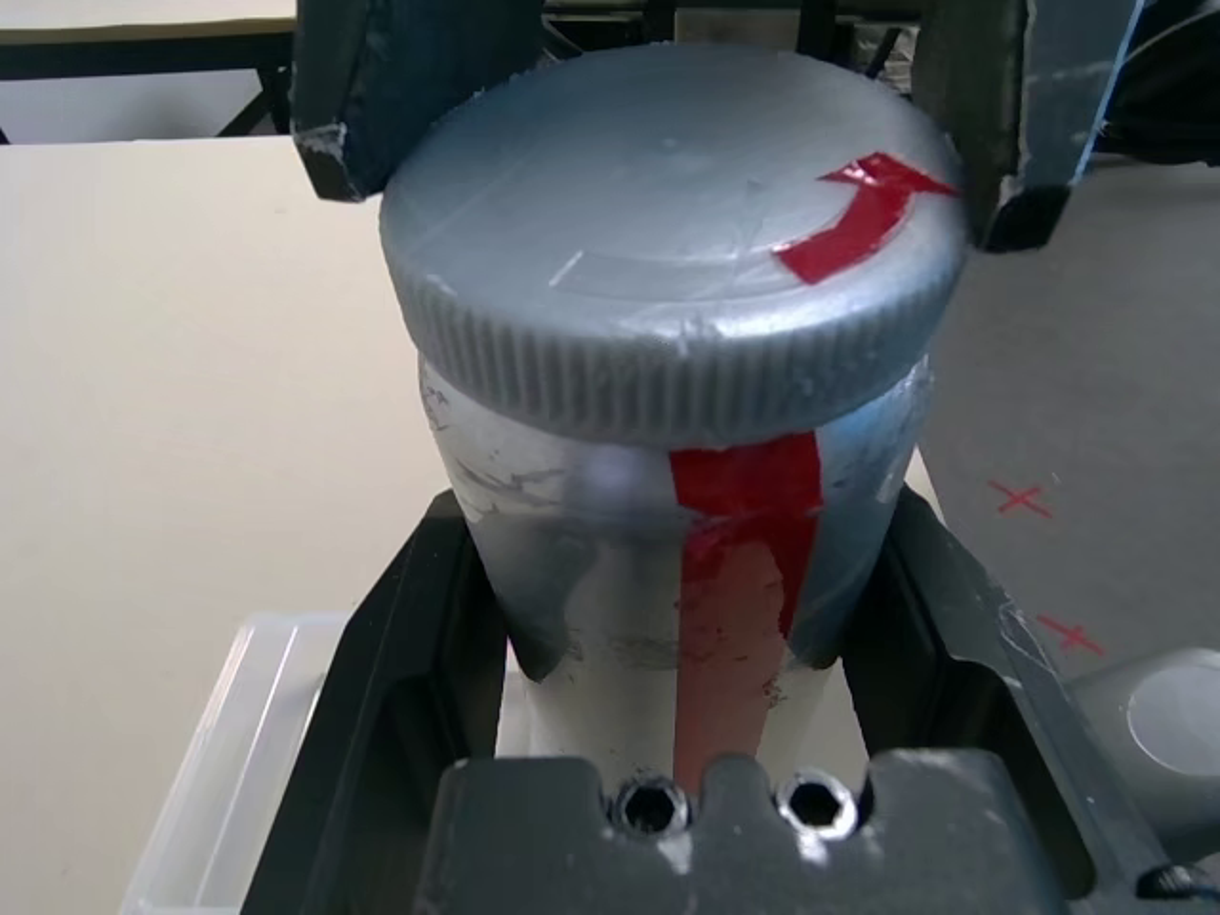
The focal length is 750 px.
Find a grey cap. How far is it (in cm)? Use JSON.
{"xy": [671, 246], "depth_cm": 6.7}
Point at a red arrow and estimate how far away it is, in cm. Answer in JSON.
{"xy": [887, 182], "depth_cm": 7.2}
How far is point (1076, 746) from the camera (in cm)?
7.5
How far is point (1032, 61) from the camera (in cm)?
5.9
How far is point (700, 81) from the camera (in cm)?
8.5
